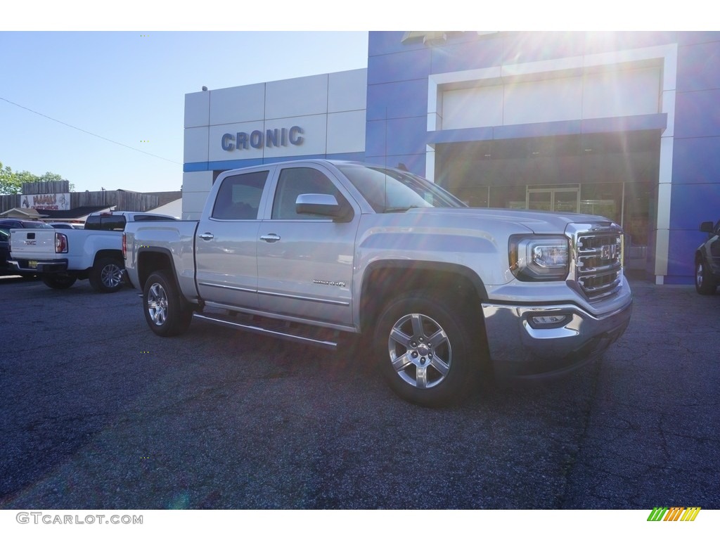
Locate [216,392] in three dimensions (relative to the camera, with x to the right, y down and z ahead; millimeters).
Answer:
(-1148, 985, 4066)

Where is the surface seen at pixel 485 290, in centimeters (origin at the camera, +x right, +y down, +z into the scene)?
(82, 13, 330)

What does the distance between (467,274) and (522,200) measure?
51.0ft

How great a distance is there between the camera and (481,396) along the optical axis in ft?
12.9

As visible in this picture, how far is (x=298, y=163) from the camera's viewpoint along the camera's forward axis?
482 centimetres

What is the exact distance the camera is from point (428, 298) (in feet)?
11.7

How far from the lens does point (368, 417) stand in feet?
11.6

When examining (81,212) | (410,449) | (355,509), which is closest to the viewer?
(355,509)

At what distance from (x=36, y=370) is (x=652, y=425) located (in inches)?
201

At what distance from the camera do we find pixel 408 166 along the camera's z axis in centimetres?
1542

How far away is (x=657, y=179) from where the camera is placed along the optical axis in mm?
12836

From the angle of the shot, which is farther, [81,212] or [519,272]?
[81,212]

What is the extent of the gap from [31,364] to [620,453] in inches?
200

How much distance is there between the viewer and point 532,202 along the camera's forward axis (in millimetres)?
17875

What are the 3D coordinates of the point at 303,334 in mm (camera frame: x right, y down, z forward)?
(-487, 554, 4363)

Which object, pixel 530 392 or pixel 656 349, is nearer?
pixel 530 392

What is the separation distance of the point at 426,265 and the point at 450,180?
14260mm

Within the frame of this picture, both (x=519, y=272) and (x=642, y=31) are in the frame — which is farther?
(x=642, y=31)

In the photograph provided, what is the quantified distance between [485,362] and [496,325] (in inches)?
15.4

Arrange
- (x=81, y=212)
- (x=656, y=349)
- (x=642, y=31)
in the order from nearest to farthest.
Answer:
1. (x=656, y=349)
2. (x=642, y=31)
3. (x=81, y=212)

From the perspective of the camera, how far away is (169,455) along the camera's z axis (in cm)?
293

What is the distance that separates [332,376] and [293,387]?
0.44 meters

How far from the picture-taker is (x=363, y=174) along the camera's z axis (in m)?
4.53
